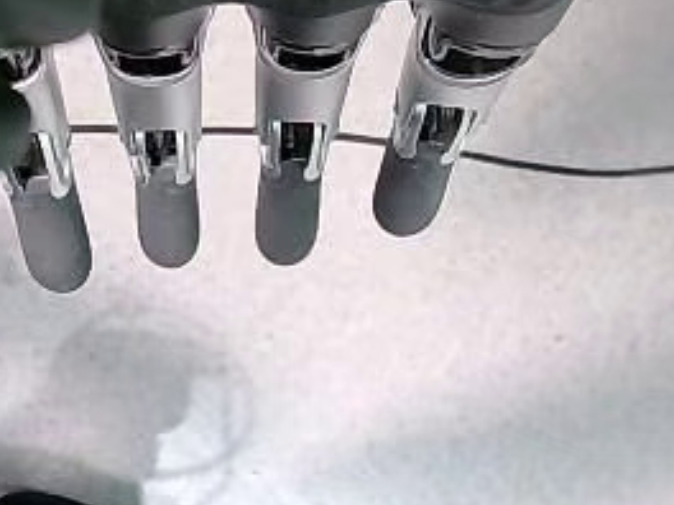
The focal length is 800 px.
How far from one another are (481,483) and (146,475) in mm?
222

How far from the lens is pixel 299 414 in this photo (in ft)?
1.723

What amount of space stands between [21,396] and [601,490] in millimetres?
389

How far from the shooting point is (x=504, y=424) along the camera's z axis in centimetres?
55.0

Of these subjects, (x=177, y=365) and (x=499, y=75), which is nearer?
(x=499, y=75)

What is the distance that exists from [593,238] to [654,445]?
0.145m

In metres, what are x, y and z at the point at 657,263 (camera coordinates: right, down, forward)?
(0.212, 0.013, 0.593)

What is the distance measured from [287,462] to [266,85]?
39.8 centimetres

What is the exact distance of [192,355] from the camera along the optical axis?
522mm

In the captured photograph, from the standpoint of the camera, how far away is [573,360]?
1.865 feet

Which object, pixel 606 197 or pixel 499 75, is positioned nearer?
pixel 499 75

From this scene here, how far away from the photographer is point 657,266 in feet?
1.946

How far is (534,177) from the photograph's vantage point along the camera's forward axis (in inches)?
23.30

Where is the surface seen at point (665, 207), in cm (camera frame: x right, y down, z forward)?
(21.8, -2.4, 60.6)

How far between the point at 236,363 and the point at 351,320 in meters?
0.082

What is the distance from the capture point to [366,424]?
532 millimetres

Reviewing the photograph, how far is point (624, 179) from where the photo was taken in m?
0.605

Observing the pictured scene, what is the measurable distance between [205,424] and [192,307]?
7.9cm

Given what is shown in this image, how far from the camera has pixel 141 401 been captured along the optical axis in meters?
0.507

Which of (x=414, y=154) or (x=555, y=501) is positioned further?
(x=555, y=501)

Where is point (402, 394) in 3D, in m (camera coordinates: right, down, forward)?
(0.044, 0.094, 0.542)
